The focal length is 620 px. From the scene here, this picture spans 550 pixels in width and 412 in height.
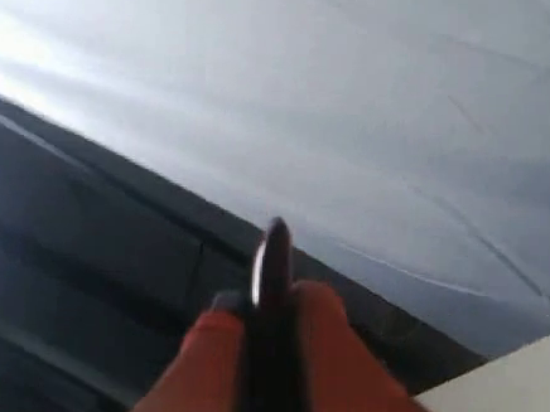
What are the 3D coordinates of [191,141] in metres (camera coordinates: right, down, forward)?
(-0.106, -0.081, 0.778)

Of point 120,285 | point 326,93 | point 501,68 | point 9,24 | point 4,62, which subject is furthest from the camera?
point 120,285

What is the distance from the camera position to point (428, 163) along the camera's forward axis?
0.593 m

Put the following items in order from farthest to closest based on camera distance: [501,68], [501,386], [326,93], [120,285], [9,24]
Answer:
[120,285] → [9,24] → [326,93] → [501,386] → [501,68]

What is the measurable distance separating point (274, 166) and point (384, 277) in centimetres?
19.7

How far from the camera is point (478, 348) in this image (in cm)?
77.5

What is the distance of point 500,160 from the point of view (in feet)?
1.795

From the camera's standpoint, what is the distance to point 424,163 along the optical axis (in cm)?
59.6

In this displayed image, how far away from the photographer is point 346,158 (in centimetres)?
65.1

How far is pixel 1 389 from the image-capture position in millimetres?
2873

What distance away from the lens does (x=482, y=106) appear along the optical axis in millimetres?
507

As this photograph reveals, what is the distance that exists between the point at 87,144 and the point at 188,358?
2.903 feet

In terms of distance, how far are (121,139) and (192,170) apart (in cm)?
11.9

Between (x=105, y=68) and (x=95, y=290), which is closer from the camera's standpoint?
(x=105, y=68)

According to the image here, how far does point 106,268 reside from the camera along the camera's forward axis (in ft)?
6.922

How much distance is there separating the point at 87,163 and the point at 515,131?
0.663 meters

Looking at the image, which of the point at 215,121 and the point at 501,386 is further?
the point at 215,121

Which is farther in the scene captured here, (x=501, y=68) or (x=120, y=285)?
(x=120, y=285)

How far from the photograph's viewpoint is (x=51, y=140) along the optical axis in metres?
0.974

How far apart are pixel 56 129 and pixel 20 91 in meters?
0.076

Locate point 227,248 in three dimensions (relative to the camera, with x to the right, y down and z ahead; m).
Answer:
(-0.072, 0.065, 0.947)

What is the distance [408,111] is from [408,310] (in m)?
0.329

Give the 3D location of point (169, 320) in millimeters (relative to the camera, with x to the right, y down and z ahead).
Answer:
(-371, 402, 2212)
